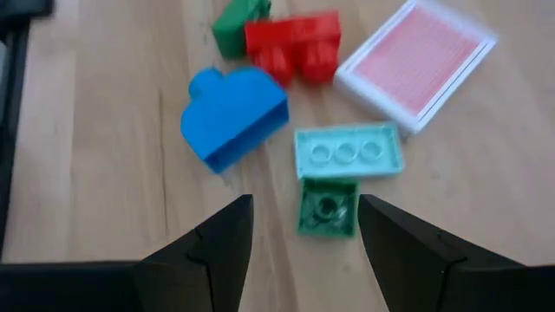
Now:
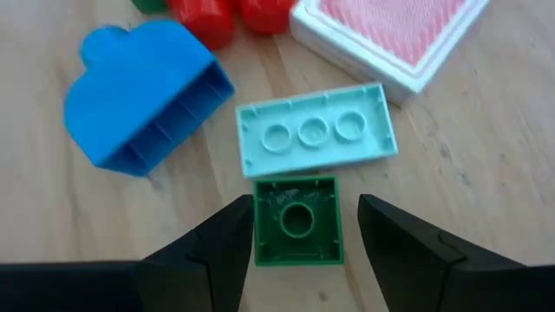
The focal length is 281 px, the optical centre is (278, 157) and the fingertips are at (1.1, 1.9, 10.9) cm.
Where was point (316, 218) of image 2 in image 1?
[339, 208]
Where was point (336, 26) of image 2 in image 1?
[366, 83]
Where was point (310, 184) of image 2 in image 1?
[339, 185]
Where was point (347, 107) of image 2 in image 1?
[370, 138]
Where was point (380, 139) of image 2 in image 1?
[391, 161]
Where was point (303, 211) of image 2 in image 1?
[331, 202]
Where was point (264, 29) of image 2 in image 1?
[315, 81]
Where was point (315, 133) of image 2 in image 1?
[347, 153]
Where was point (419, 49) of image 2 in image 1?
[420, 103]
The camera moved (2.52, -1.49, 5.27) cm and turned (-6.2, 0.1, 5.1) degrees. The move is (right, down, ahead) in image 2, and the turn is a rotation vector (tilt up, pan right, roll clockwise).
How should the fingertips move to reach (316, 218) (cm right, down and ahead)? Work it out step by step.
In image 1: (339, 208)
Lens distortion: small
Without the rotation = (339, 208) rotated by (6.2, -0.1, -5.1) degrees = (341, 172)
Parallax in y = 172 − 218 = -46 px
Pixels from centre = 172 − 157 = 15 px
Depth = (focal length × move down − pixels from centre × move ahead) / parallax = (281 × (-1.49) − 15 × 5.27) / (-46) = (-418.69 − 79.05) / (-46) = -497.74 / (-46) = 10.8 cm
Right of the camera = (x − centre x) × depth / focal length = (316 − 278) × 10.8 / 281 = 1.5 cm
Down from the camera = (y − centre y) × depth / focal length = (218 − 157) × 10.8 / 281 = 2.3 cm
Offset = (right, down, depth) − fingertips = (1.5, 2.3, 10.8) − (1.1, 1.9, 10.9) = (0.4, 0.4, -0.1) cm
If I closed now, would that point be between the fingertips? yes
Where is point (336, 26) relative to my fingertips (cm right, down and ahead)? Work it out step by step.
In image 1: (366, 83)
Lens distortion: small
Without the rotation = (366, 83) rotated by (6.2, -0.1, -5.1) degrees = (360, 42)
Parallax in x = 360 − 336 = 24 px
Pixels from centre = 360 − 278 = 82 px
Depth = (focal length × move right − pixels from centre × move ahead) / parallax = (281 × 2.52 − 82 × 5.27) / 24 = (708.12 − 432.14) / 24 = 275.98 / 24 = 11.5 cm
Right of the camera = (x − centre x) × depth / focal length = (336 − 278) × 11.5 / 281 = 2.4 cm
Down from the camera = (y − centre y) × depth / focal length = (26 − 157) × 11.5 / 281 = -5.4 cm
Offset = (right, down, depth) − fingertips = (2.4, -5.4, 11.5) − (1.1, 1.9, 10.9) = (1.3, -7.3, 0.6) cm
If I closed now, would that point be between the fingertips? no
